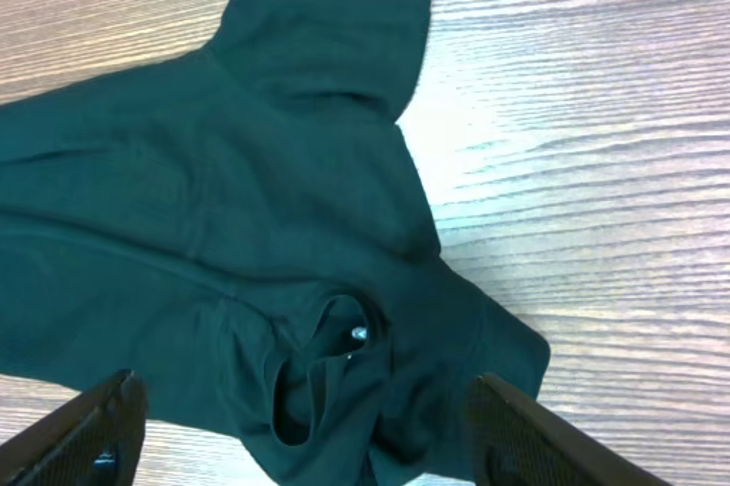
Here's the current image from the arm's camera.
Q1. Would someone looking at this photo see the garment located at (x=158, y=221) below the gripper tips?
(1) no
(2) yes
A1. (1)

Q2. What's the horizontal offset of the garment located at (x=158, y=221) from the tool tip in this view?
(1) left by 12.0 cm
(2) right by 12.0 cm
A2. (1)

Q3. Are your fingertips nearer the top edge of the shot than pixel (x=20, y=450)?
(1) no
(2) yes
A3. (2)

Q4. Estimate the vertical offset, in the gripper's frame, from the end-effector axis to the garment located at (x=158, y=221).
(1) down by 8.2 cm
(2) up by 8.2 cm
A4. (1)

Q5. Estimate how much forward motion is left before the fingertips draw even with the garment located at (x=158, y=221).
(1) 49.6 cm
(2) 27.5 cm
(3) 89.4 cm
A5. (2)

